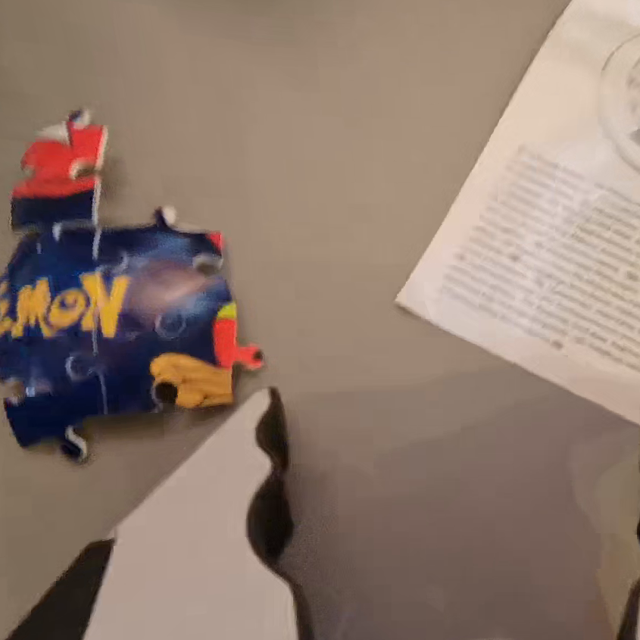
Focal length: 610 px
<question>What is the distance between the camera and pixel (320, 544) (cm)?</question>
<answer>14.2cm</answer>
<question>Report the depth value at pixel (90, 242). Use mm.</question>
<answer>176mm</answer>
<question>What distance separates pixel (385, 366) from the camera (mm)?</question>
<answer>156mm</answer>
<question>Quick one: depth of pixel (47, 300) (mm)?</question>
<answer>171mm</answer>
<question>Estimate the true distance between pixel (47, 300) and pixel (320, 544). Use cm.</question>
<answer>8.8cm</answer>
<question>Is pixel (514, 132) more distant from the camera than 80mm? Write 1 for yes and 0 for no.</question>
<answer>1</answer>
